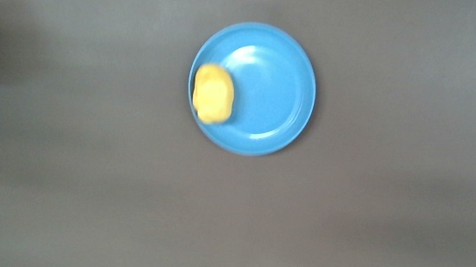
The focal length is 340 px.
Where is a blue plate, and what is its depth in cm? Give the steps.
Pixel: (270, 69)
Opposite edges: (252, 23), (252, 154)
Size in pixels = 154 − 23 = 131 px
Actual size ≈ 20.4 cm
Depth = focal length × actual size ÷ size in pixels = 340 × 20.4 ÷ 131 = 52.9 cm
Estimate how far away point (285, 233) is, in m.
0.601
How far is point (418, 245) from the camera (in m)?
0.584
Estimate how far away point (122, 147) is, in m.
0.591
